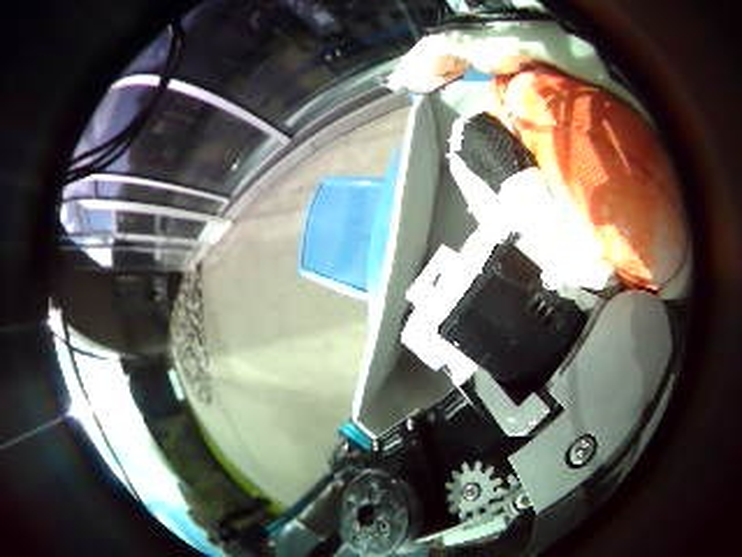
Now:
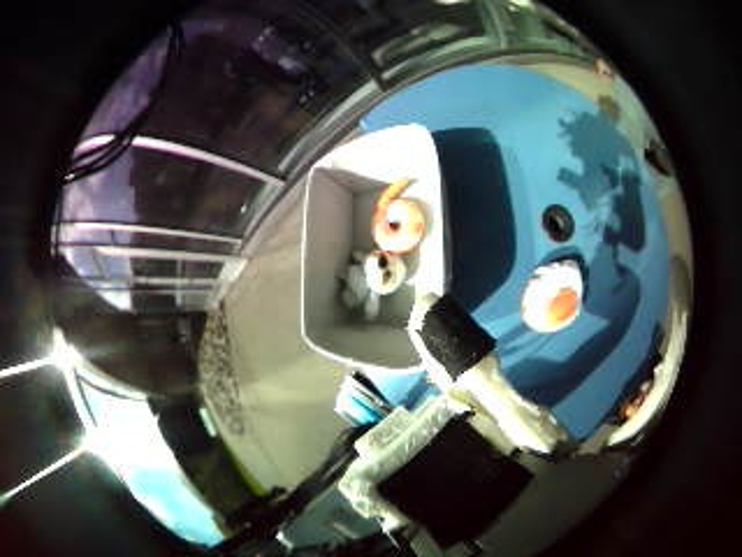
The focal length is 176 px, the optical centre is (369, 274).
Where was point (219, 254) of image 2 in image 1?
[202, 212]
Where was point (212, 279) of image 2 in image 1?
[192, 239]
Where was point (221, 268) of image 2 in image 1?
[203, 228]
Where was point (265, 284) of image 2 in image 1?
[248, 252]
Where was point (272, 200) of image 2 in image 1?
[270, 159]
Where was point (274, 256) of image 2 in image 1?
[262, 222]
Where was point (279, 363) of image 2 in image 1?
[255, 341]
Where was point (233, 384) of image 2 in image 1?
[203, 352]
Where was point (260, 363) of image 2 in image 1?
[235, 337]
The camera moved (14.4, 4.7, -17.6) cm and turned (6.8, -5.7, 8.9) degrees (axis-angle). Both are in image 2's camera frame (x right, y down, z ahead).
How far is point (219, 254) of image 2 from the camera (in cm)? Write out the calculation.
In image 1: (202, 212)
Lens distortion: too large to triangulate
Depth ≈ 199.1 cm
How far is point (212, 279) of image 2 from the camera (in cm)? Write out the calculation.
In image 1: (192, 239)
Lens distortion: too large to triangulate
Depth ≈ 242.8 cm
